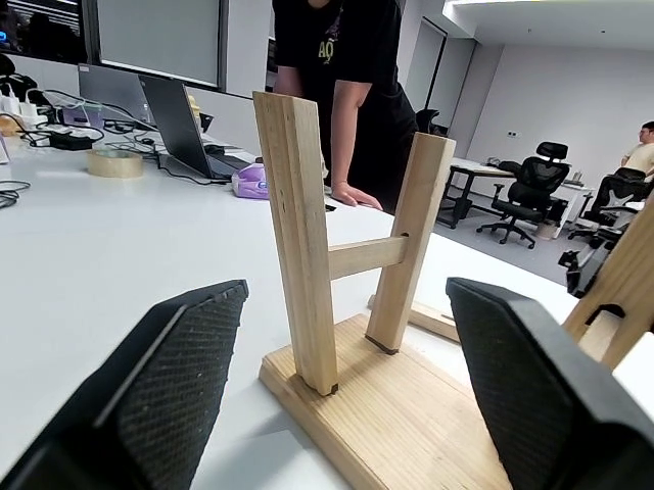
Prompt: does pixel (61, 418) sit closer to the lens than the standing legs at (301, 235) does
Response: Yes.

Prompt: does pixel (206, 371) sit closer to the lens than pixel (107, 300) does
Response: Yes.

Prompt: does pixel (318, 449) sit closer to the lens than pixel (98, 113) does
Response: Yes.

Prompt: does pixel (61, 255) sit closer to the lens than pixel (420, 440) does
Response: No.

